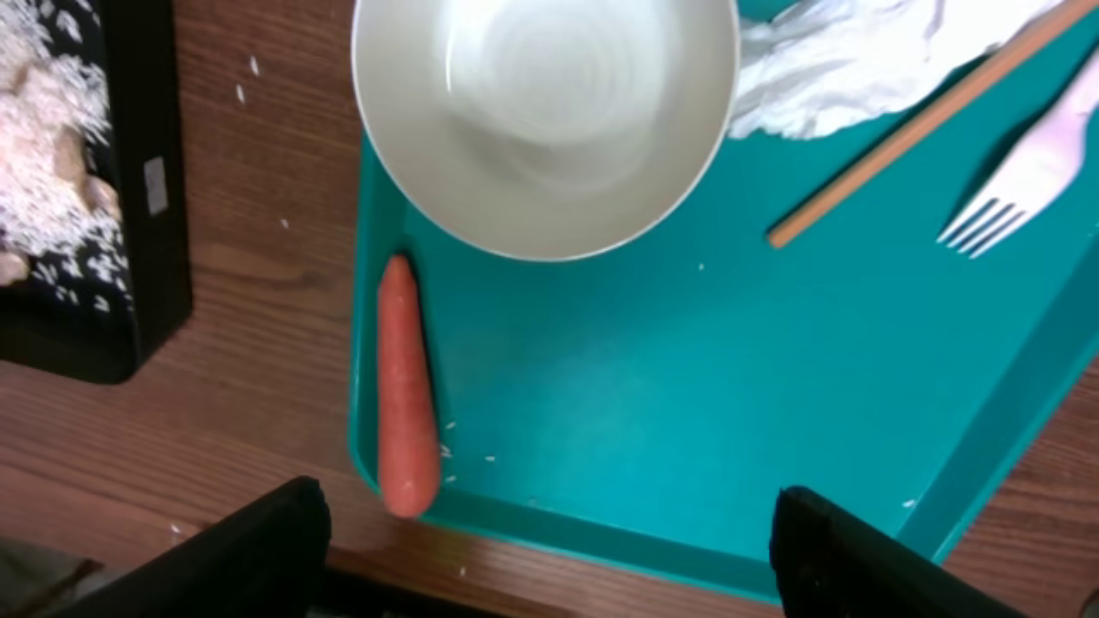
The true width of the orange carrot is 1 in.
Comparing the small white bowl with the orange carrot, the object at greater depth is the orange carrot.
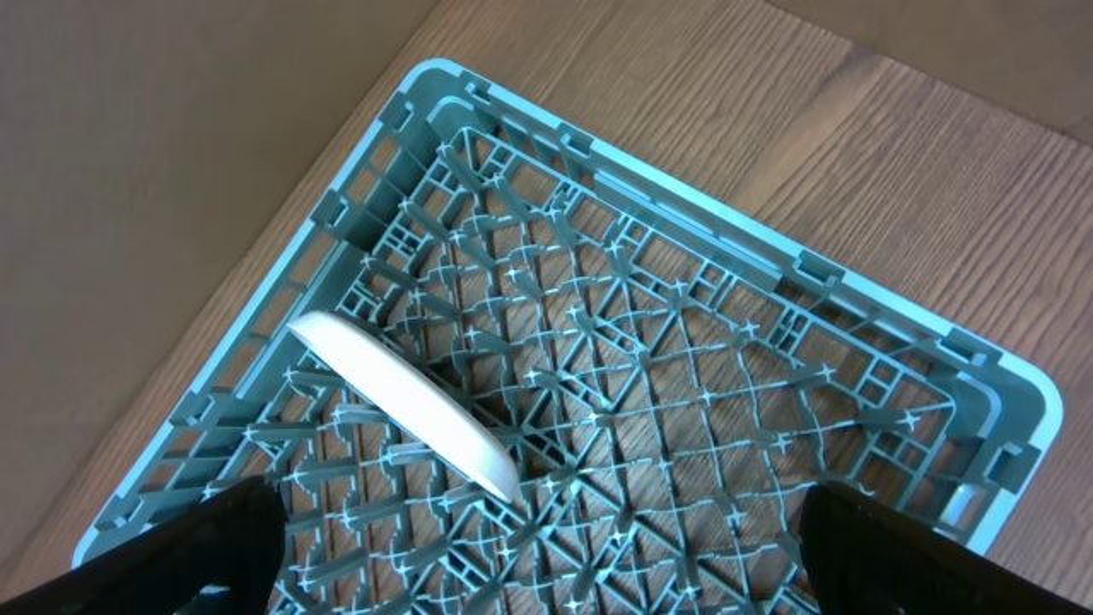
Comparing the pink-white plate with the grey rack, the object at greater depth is the grey rack.
